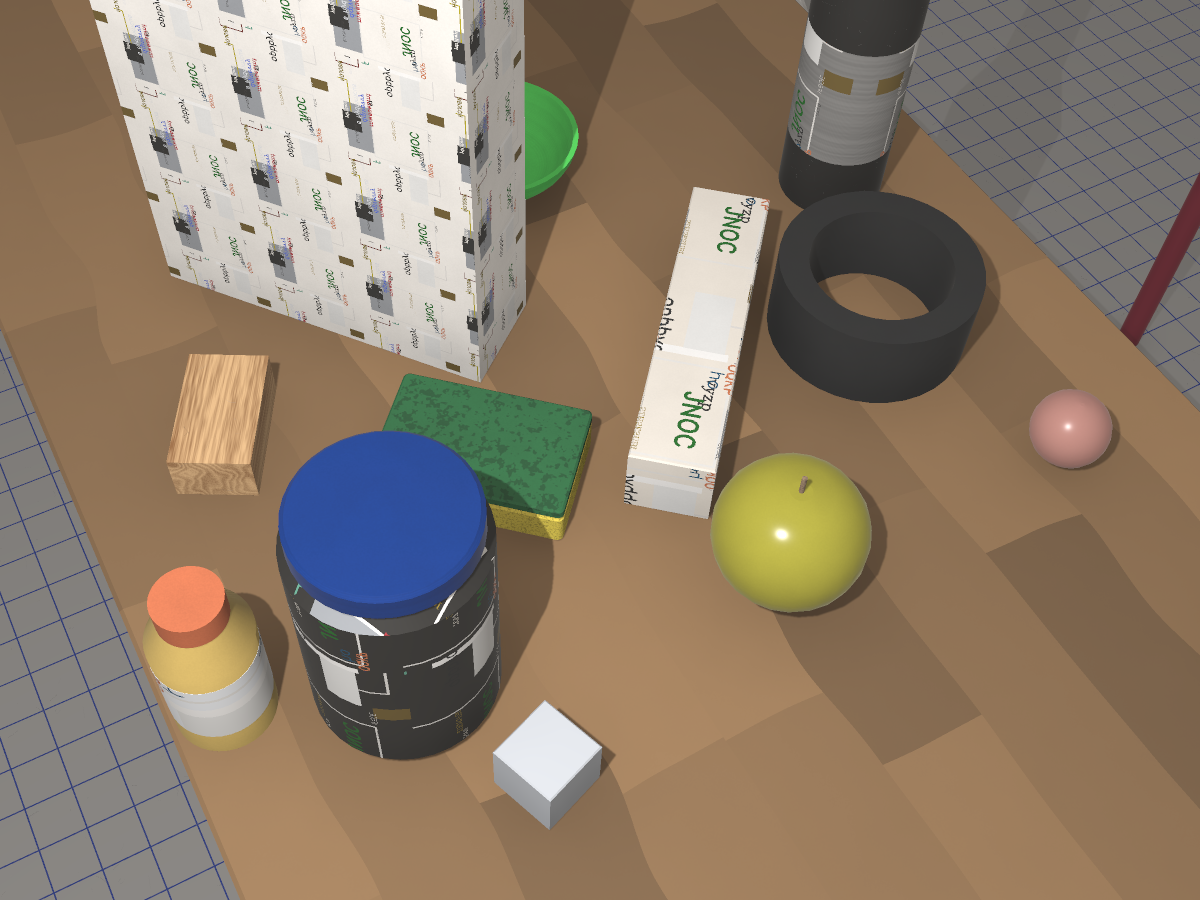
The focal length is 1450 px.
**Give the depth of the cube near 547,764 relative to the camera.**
About 60.2 cm

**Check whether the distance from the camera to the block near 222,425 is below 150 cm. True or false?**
True

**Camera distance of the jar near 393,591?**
About 52.7 cm

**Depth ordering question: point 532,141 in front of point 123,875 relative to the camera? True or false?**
True

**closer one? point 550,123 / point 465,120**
Point 465,120

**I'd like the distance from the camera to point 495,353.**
About 76.6 cm

